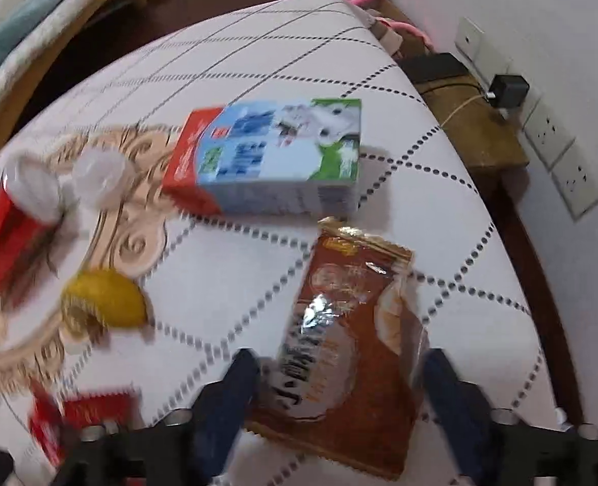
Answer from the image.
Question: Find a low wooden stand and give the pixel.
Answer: <480, 131>

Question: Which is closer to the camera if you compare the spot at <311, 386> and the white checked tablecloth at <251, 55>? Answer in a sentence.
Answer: That would be the spot at <311, 386>.

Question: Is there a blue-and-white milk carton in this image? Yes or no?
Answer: yes

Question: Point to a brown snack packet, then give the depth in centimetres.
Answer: <347, 335>, 9.2 cm

